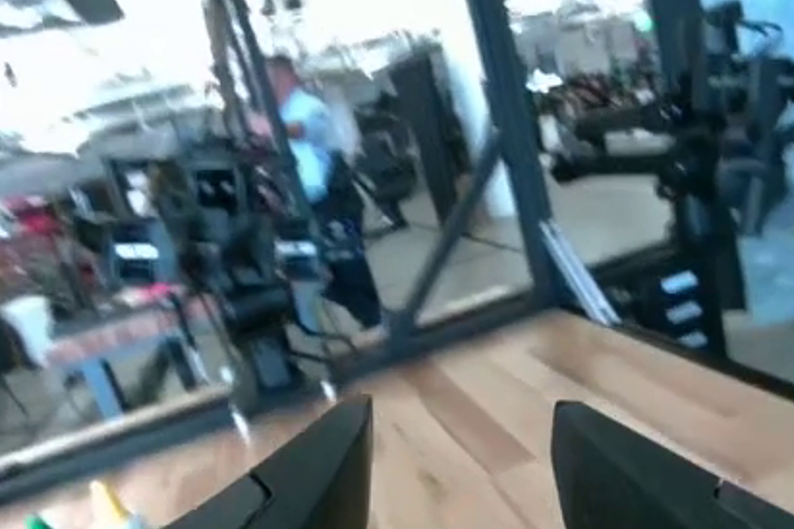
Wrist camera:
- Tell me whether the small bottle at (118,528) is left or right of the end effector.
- left
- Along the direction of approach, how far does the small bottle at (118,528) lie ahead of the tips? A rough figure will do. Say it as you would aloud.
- eight inches
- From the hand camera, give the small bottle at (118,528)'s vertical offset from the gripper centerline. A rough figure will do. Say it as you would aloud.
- down by seven inches
